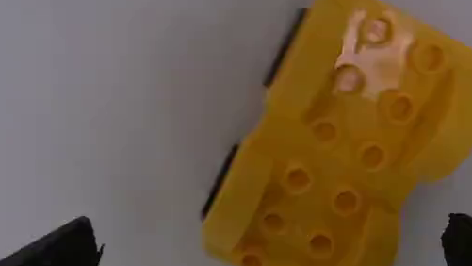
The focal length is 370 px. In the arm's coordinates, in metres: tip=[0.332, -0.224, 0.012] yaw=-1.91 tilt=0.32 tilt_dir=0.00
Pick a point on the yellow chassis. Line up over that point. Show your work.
Yellow chassis: pixel (343, 147)
Going straight down, the gripper lands at: (277, 209)
Error right in the image: about 0.020 m
Error up in the image: about 0.019 m
Image right, in the arm's axes = (cos(yaw), sin(yaw)) = (cos(-1.91), sin(-1.91)) = (-0.333, -0.943)
Image up, in the arm's axes = (-sin(yaw), cos(yaw)) = (0.943, -0.333)
Move = error right * image right + error up * image up = 0.020 * (-0.333, -0.943) + 0.019 * (0.943, -0.333) = (0.011, -0.025) m
New position = tip + move = (0.332, -0.224) + (0.011, -0.025) = (0.343, -0.249) m
Distance to move = sqrt(0.011^2 + (-0.025)^2) = 0.027 m
Already lined up (within 0.02 m)? 0.027 >= 0.02, so no
